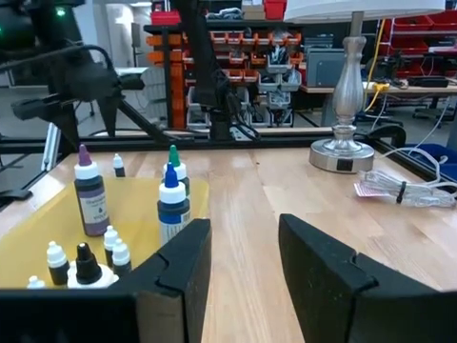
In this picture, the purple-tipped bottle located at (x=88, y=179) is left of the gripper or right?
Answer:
Left
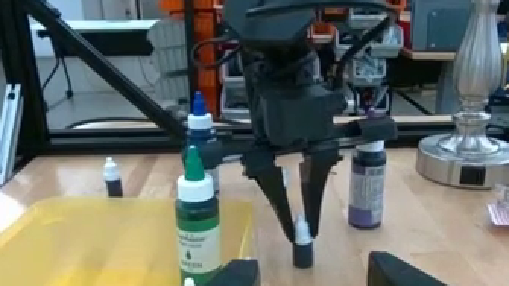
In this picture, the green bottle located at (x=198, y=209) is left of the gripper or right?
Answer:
Left
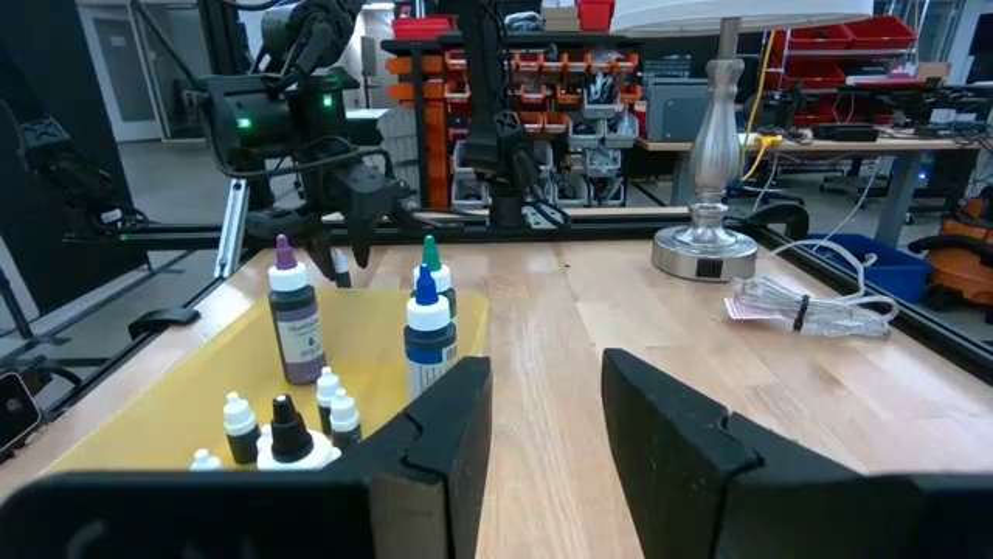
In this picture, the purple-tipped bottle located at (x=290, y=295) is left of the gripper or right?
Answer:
Left
